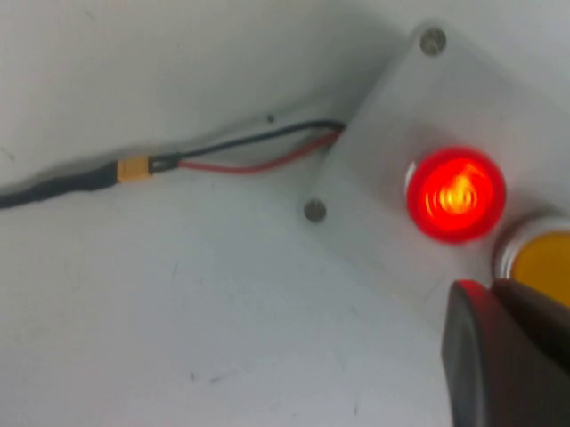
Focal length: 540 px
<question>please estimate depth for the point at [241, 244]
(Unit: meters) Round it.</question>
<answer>Looks like 0.25 meters.</answer>
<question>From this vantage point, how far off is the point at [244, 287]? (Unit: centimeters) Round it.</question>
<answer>Its depth is about 26 centimeters.</answer>
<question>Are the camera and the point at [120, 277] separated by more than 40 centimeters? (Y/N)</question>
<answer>N</answer>
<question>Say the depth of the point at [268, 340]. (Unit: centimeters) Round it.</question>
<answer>Somewhere near 26 centimeters.</answer>
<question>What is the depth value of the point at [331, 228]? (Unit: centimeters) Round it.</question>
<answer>Maybe 18 centimeters.</answer>
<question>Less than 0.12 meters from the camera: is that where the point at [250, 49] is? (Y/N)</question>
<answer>N</answer>
